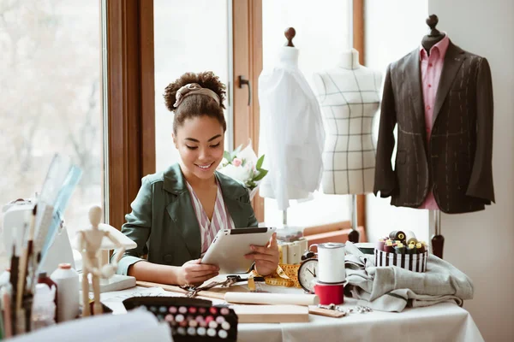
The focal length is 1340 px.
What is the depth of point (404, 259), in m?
3.933
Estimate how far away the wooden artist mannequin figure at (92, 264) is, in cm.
358.4
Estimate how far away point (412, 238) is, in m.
3.979
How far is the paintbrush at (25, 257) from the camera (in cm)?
340.8
